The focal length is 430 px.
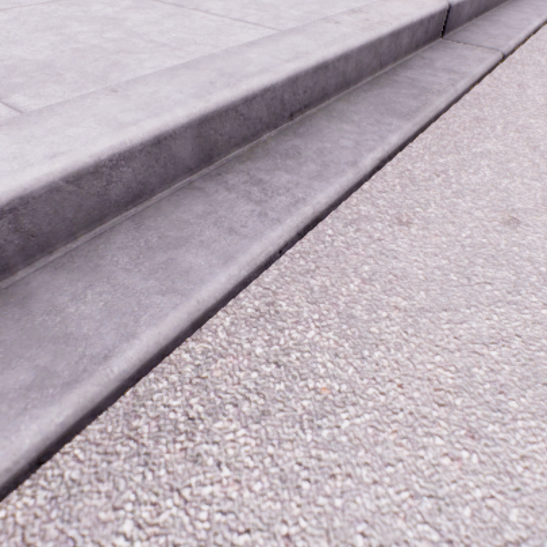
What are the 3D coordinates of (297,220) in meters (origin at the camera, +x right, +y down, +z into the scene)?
(0.07, -0.16, 1.23)

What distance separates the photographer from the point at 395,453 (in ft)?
2.73

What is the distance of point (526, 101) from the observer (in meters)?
2.10

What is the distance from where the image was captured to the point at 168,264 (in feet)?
3.52

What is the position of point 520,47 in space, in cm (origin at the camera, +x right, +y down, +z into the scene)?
(169, -155, 280)

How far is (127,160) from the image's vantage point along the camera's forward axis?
1127 mm

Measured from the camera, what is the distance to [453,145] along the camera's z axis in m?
1.73

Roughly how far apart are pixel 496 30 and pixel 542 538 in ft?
10.5

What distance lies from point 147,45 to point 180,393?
1.48 metres

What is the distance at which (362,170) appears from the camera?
145 cm

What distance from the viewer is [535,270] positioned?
1.20m

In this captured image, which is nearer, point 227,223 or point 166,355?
point 166,355

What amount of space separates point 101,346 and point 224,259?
348 millimetres

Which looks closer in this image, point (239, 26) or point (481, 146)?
point (481, 146)

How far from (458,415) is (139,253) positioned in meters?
0.81

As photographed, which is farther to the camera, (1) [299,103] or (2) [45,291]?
(1) [299,103]

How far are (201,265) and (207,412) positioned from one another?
36 cm

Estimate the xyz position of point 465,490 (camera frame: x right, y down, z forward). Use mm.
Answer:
(338, 377, 790)

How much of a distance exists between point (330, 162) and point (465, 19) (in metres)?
2.31

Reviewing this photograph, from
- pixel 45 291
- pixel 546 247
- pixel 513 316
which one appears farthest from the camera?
pixel 546 247

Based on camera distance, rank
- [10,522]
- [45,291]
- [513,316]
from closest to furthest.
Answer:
[10,522], [45,291], [513,316]

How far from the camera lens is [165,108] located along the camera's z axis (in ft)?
4.00

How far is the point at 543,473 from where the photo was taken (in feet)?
2.67
